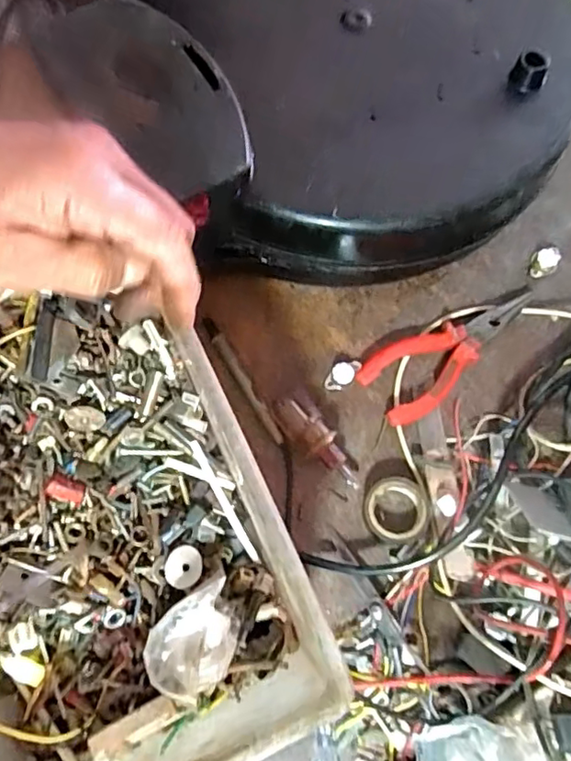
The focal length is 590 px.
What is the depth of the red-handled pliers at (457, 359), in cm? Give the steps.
Opposite edges: (391, 408), (528, 302)
Actual span parallel to the image plane ≈ 12.7 cm
Apparent span = √((528 − 391)² + (408 − 302)²) = 173 px
Depth = focal length × actual span / apparent span = 590 × 12.7 / 173 = 43.3 cm
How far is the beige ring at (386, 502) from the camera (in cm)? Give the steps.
Opposite edges: (396, 476), (396, 544)
Actual span parallel to the image plane ≈ 4.5 cm
Apparent span = 544 − 476 = 68 px
Depth = focal length × actual span / apparent span = 590 × 4.5 / 68 = 39.0 cm
